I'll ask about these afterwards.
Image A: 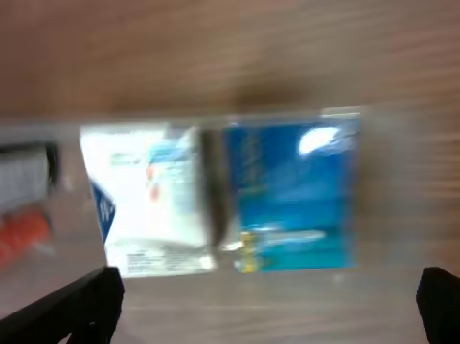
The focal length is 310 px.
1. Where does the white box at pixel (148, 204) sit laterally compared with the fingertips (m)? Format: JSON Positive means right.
{"right_m": -0.084}
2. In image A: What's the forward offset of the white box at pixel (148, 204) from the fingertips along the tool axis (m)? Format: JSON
{"value_m": 0.119}
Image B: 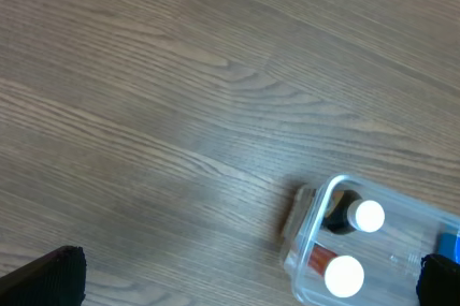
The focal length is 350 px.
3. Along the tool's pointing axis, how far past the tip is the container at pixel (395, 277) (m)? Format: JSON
{"value_m": 0.258}
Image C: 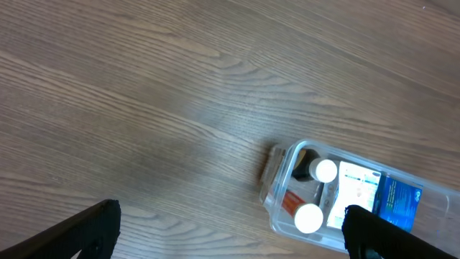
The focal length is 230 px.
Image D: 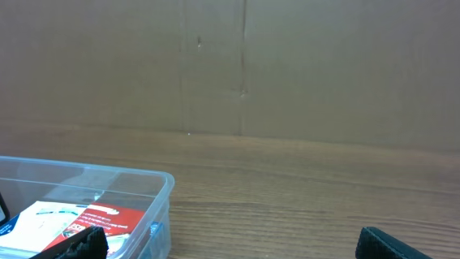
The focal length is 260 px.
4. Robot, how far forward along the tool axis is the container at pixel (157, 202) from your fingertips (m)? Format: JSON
{"value_m": 0.133}
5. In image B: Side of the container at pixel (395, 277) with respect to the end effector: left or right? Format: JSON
{"value": "right"}
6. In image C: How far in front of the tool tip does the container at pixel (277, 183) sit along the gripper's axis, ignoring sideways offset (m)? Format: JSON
{"value_m": 0.195}
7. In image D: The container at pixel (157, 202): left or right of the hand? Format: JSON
{"value": "left"}
